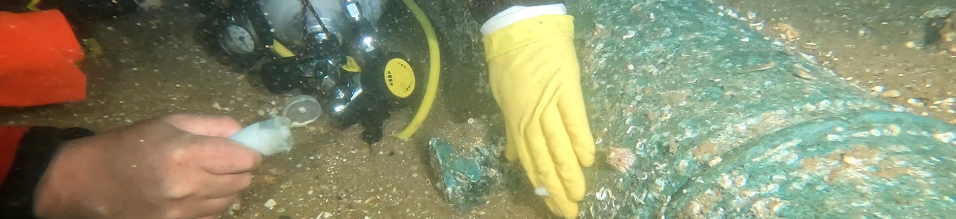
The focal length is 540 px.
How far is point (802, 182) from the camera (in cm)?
37.2
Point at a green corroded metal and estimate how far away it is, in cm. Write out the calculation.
Pixel: (459, 175)
Endpoints: (431, 138), (479, 203)
Apparent span = sqrt((479 - 431)**2 + (203 - 138)**2) = 81 px
Real span ~ 10.0 cm
Distance = focal length * real span / apparent span = 540 * 10.0 / 81 = 66.7 cm
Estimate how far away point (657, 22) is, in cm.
54.6
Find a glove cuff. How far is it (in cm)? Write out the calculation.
Pixel: (527, 33)
Endpoints: (485, 46), (573, 19)
Apparent span = sqrt((573 - 485)**2 + (46 - 19)**2) = 92 px
Real span ~ 10.0 cm
Distance = focal length * real span / apparent span = 540 * 10.0 / 92 = 58.7 cm
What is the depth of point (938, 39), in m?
0.716
